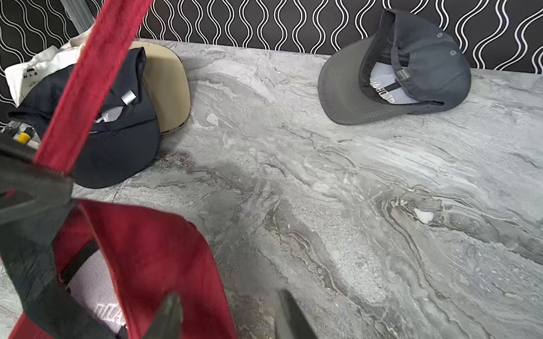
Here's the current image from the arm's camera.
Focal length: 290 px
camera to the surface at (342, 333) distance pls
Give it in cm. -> Around 34.7 cm.
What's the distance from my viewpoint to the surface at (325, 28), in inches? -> I'd estimate 23.9 in.
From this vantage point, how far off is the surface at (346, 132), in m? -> I'd estimate 0.510 m.
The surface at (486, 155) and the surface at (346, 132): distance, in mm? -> Roughly 190 mm.
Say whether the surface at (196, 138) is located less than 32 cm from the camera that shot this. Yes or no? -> No
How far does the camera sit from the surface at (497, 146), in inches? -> Roughly 18.7 in.
